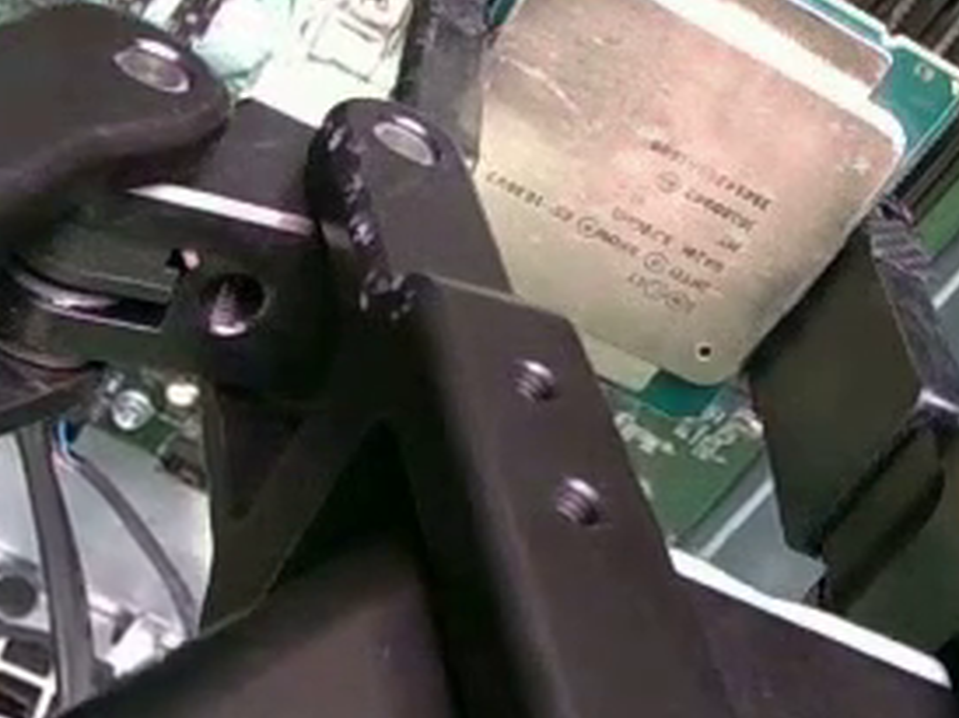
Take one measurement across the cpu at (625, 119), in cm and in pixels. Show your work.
Real span ≈ 4.3 cm
Opposite edges: (488, 39), (838, 245)
Span in the image = sqrt((838 - 488)^2 + (245 - 39)^2) = 406 px
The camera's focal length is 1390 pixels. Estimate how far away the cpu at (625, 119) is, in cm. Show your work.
Depth = focal length * real span / span in the image = 1390 * 4.3 / 406 = 14.7 cm
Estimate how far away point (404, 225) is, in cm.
10.2
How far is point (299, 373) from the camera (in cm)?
11.4
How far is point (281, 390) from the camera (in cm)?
11.4
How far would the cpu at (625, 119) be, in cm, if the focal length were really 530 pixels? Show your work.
Depth = focal length * real span / span in the image = 530 * 4.3 / 406 = 5.6 cm
